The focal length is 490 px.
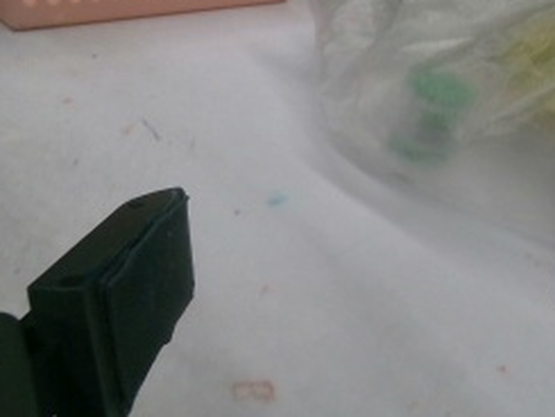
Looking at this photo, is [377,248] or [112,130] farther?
[112,130]

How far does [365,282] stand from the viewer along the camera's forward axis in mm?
219

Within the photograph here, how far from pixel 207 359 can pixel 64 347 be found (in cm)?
11.3

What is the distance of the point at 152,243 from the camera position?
8.8cm

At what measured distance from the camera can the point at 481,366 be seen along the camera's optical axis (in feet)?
0.63

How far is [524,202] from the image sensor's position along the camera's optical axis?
0.26 m

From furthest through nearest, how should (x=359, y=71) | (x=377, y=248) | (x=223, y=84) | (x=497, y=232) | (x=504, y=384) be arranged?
(x=223, y=84)
(x=359, y=71)
(x=497, y=232)
(x=377, y=248)
(x=504, y=384)

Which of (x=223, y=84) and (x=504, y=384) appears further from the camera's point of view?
(x=223, y=84)

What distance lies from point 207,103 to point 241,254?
0.13 metres

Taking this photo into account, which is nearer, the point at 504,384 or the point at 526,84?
the point at 504,384

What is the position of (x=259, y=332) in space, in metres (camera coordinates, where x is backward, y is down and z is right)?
(-0.191, 0.047, -0.006)

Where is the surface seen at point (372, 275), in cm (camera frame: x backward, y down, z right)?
(-22.3, 3.1, 4.4)

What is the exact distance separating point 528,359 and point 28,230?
8.50 inches

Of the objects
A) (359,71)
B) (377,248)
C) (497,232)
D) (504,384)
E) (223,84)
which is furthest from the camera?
(223,84)

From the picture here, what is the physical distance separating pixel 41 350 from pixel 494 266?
0.725ft

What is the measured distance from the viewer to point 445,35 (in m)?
0.26

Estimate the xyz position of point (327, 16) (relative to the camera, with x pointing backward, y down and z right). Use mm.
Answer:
(-325, -128, 34)

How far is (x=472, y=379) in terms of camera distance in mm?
186

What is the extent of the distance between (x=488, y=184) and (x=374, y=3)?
0.14 metres

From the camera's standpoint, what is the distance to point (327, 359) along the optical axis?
0.608 ft

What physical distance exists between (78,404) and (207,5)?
422mm

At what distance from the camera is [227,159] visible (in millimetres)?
275

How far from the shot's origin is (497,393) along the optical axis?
18.3cm
